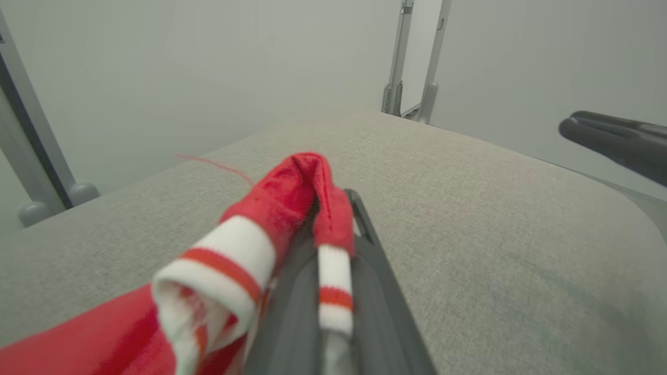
Q: Which is at less depth: pixel (232, 164) or pixel (133, 58)?
A: pixel (232, 164)
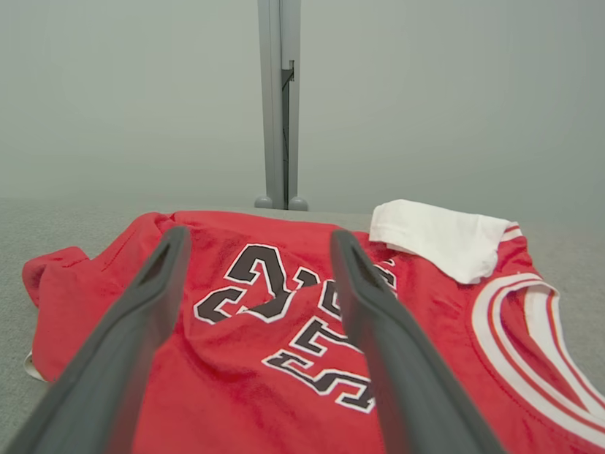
Q: Which is at less depth: pixel (513, 377) or pixel (503, 278)?
A: pixel (513, 377)
